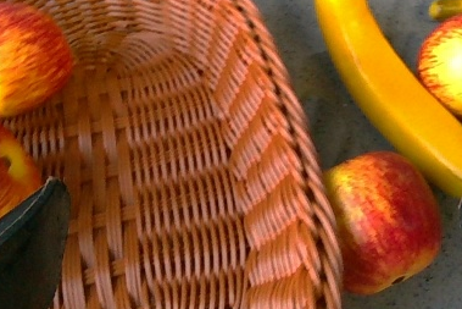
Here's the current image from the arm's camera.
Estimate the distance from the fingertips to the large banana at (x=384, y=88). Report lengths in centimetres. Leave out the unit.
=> 23.4
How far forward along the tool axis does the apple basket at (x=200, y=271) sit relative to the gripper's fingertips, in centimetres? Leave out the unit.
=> 10.2
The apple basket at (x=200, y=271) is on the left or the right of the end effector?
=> left
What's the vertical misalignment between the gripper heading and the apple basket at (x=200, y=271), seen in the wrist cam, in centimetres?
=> down by 14.4
